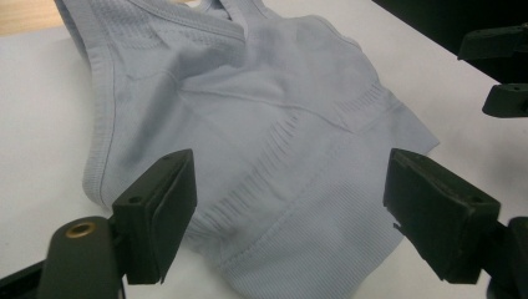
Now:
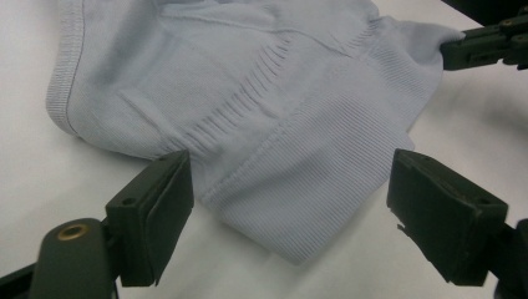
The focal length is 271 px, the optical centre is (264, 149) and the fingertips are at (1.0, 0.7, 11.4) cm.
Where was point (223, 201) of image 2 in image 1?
[237, 272]
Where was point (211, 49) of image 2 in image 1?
[225, 125]
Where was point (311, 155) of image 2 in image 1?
[315, 235]
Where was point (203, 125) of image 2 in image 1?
[221, 206]
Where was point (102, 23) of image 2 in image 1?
[130, 103]
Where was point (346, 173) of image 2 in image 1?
[347, 253]
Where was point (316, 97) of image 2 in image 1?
[321, 178]
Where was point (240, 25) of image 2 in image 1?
[253, 99]
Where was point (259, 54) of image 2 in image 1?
[270, 132]
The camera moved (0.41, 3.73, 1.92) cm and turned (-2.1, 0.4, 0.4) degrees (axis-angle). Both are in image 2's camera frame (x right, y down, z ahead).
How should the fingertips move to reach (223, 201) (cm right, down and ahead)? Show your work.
Same point in image 1: (237, 272)
Lens distortion: small
Without the rotation = (237, 272) rotated by (2.1, -0.4, -0.4) degrees = (236, 260)
Parallax in y = 260 − 201 = 59 px
Pixels from centre = 260 − 149 = 111 px
Depth = (focal length × move down − pixels from centre × move ahead) / parallax = (271 × 3.73 − 111 × 1.92) / 59 = (1010.83 − 213.12) / 59 = 797.71 / 59 = 13.5 cm
Right of the camera = (x − centre x) × depth / focal length = (223 − 264) × 13.5 / 271 = -2.0 cm
Down from the camera = (y − centre y) × depth / focal length = (201 − 149) × 13.5 / 271 = 2.6 cm
From the fingertips = (right, down, depth) − fingertips = (-2.0, 2.6, 13.5) − (1.0, 0.7, 11.4) = (-3.0, 1.9, 2.1) cm
If I closed now, would that point be between the fingertips? no
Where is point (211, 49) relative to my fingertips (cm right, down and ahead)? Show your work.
Same point in image 1: (225, 125)
Lens distortion: small
Without the rotation = (225, 125) rotated by (2.1, -0.4, -0.4) degrees = (223, 115)
Parallax in y = 115 − 49 = 66 px
Pixels from centre = 115 − 149 = -34 px
Depth = (focal length × move down − pixels from centre × move ahead) / parallax = (271 × 3.73 − (-34) × 1.92) / 66 = (1010.83 − (-65.28)) / 66 = 1076.11 / 66 = 16.3 cm
Right of the camera = (x − centre x) × depth / focal length = (211 − 264) × 16.3 / 271 = -3.2 cm
Down from the camera = (y − centre y) × depth / focal length = (49 − 149) × 16.3 / 271 = -6.0 cm
From the fingertips = (right, down, depth) − fingertips = (-3.2, -6.0, 16.3) − (1.0, 0.7, 11.4) = (-4.2, -6.7, 4.9) cm
If I closed now, would that point be between the fingertips? no
